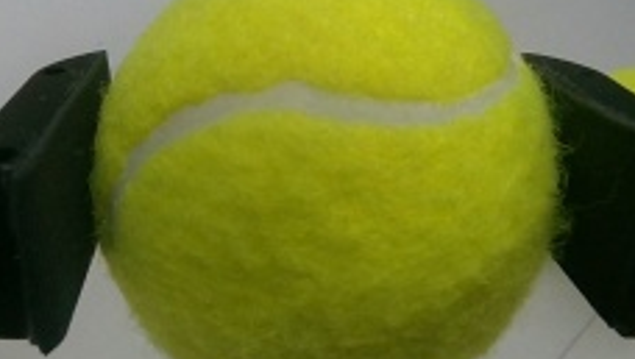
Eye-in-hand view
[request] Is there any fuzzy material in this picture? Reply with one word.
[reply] Yes
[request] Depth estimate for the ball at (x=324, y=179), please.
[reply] Around 2.9 in.
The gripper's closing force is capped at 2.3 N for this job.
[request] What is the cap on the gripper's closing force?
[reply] The closing force is capped at 2.3 N.
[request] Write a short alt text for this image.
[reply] A yellow tennis ball held between two dark gripper fingers against a pale background.
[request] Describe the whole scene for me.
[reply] A fuzzy yellow tennis ball with a pale curved seam fills the middle of the view, with a dark gripper finger on either side of it. The background is a plain light grey surface. Part of another yellow object shows at the right edge.
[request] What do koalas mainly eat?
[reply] Eucalyptus leaves
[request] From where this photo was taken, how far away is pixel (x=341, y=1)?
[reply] Around 3.1 in.
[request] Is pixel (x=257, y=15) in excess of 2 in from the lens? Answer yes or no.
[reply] Yes.
